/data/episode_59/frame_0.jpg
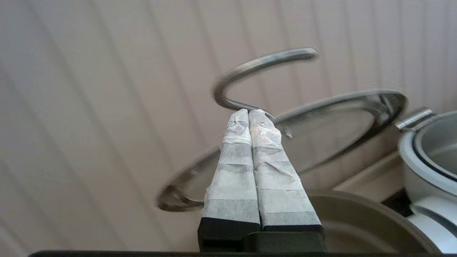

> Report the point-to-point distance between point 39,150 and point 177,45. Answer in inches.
10.0 inches
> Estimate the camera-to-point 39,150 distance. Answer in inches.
13.1 inches
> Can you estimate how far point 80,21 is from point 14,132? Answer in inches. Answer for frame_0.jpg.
6.9 inches
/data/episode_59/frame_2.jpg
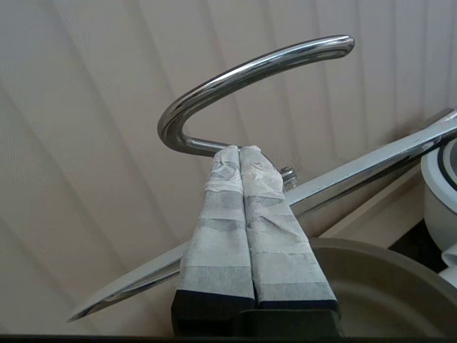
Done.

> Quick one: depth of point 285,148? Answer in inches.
17.5 inches
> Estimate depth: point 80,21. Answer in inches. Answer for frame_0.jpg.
12.0 inches
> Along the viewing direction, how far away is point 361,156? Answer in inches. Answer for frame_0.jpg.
22.8 inches
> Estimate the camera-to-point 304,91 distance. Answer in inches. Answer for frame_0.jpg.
18.6 inches
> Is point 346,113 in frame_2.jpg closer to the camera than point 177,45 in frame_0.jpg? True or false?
false
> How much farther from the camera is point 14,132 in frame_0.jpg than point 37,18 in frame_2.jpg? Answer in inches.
2.9 inches
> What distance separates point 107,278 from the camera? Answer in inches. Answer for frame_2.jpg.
15.0 inches
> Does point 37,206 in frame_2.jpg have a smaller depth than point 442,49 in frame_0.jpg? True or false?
true
